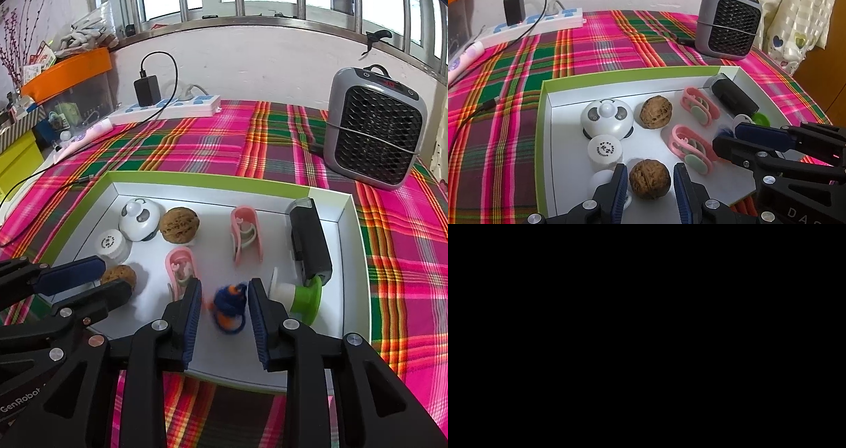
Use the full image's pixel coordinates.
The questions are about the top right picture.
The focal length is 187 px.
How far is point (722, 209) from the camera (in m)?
0.073
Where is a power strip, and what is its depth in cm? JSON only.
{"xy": [554, 25], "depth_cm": 29.9}
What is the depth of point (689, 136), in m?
0.160
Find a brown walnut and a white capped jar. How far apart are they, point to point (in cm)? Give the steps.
Brown walnut: at (648, 179), depth ~ 11.8 cm
White capped jar: at (604, 150), depth ~ 13.2 cm
Offset across the image ~ 3.6 cm
Depth offset = 13.2 - 11.8 = 1.4 cm
Total distance = sqrt(offset across the image**2 + depth offset**2) = sqrt(3.6**2 + 1.4**2) = 3.9 cm
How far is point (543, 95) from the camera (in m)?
0.146
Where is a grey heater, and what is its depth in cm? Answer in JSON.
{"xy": [728, 21], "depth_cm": 24.8}
